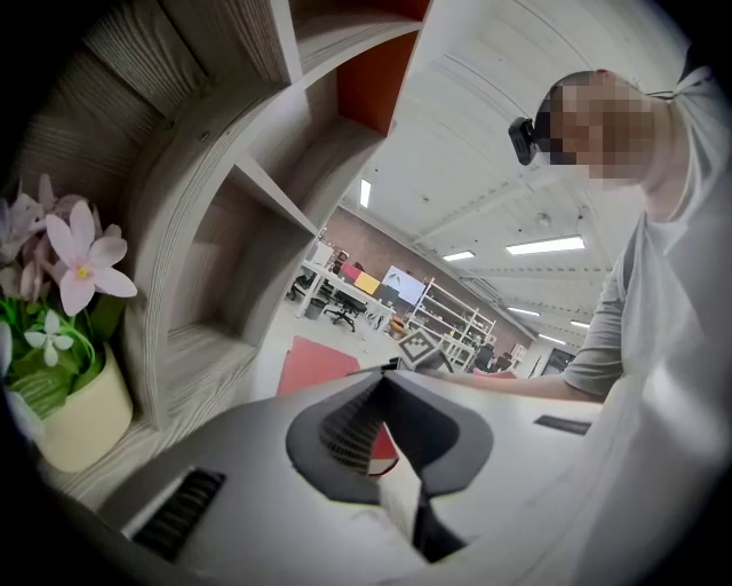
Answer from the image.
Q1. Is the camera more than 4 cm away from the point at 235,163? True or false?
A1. True

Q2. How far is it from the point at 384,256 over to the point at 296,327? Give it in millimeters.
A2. About 3357 mm

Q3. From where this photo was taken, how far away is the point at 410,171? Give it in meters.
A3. About 2.495 m

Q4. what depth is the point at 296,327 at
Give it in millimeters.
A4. About 2012 mm

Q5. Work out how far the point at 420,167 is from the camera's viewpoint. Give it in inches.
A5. About 90.3 in

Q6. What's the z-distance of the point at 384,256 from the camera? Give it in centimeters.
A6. About 479.1 cm

